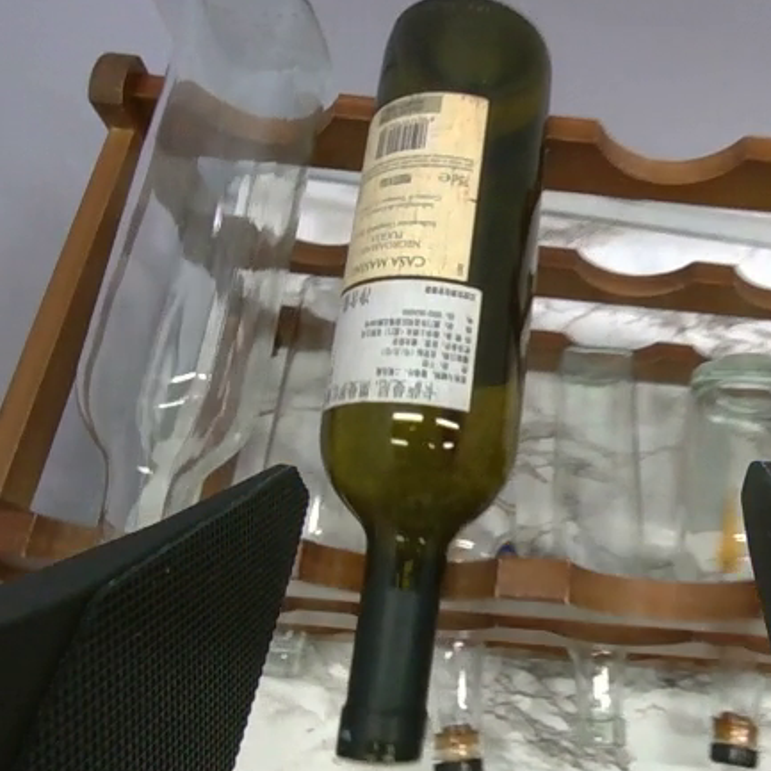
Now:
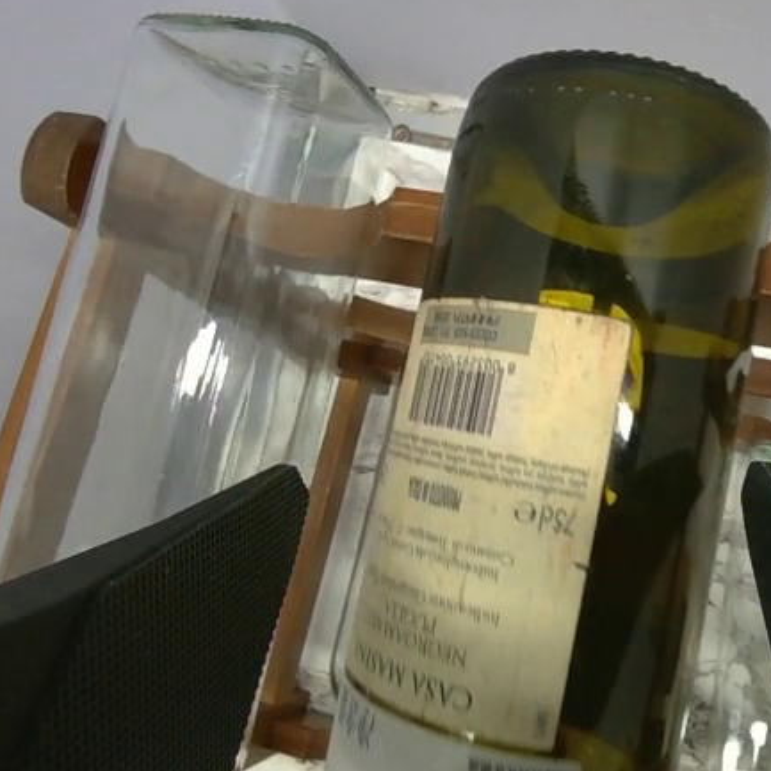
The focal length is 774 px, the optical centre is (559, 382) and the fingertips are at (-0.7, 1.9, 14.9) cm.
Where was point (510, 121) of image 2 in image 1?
[414, 32]
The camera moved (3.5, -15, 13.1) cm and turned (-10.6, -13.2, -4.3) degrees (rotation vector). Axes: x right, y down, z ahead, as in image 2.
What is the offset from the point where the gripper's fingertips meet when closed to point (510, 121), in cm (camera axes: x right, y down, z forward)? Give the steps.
In image 1: (414, 32)
Lens distortion: small
Corrected for the turn = (414, 32) rotated by (10.6, 13.2, 4.3) degrees = (623, -157)
Disparity in y = -157 - 121 = -278 px
Pixels from centre = -157 - 382 = -539 px
Depth = (focal length * move down - pixels from centre * move ahead) / disparity = (774 * (-15) - (-539) * 13.1) / (-278) = (-11610 - (-7060.9)) / (-278) = -4549.1 / (-278) = 16.4 cm
Right of the camera = (x - centre x) * depth / focal length = (510 - 559) * 16.4 / 774 = -1.0 cm
Down from the camera = (y - centre y) * depth / focal length = (121 - 382) * 16.4 / 774 = -5.5 cm
Offset = (right, down, depth) - fingertips = (-1.0, -5.5, 16.4) - (-0.7, 1.9, 14.9) = (-0.3, -7.4, 1.5) cm
If I closed now, would that point be between the fingertips? no
